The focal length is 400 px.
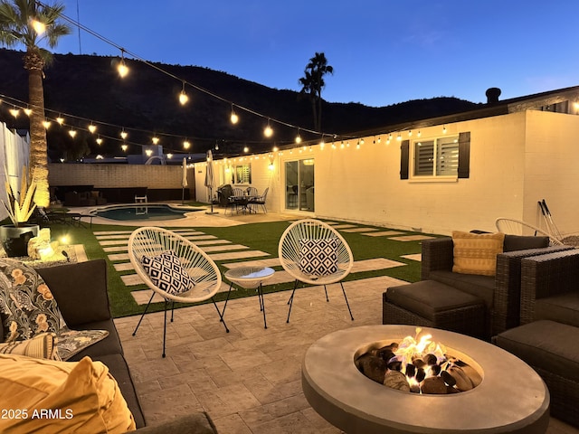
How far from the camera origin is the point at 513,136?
700 cm

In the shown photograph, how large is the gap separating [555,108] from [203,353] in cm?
748

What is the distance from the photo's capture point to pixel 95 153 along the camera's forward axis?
32.1m

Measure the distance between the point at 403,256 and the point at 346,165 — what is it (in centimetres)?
513

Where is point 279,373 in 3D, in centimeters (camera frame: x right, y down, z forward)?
(-6, 98, 247)

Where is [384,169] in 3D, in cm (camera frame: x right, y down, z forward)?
(232, -116, 973)

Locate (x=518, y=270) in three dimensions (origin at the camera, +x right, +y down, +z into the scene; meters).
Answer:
(1.55, 0.36, 2.68)

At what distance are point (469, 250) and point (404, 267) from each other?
2.19 m

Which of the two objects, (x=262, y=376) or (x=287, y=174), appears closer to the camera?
(x=262, y=376)

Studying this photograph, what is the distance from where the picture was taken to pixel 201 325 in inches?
131

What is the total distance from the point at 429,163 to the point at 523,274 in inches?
260

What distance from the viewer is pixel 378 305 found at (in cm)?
381

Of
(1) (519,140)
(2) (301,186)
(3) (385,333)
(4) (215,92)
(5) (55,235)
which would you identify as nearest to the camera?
(3) (385,333)

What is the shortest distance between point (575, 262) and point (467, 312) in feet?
2.58

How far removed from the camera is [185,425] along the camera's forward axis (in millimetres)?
847

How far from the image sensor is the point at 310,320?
342cm

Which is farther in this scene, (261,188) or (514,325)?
(261,188)

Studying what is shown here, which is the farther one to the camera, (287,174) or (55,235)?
(287,174)

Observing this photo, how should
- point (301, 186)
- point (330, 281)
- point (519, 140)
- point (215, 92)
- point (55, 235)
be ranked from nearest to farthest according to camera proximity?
point (330, 281)
point (519, 140)
point (55, 235)
point (301, 186)
point (215, 92)

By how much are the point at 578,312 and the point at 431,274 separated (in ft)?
3.89

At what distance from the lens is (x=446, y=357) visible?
180 cm

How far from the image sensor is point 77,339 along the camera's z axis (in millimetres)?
1944

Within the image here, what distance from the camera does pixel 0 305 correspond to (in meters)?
1.74
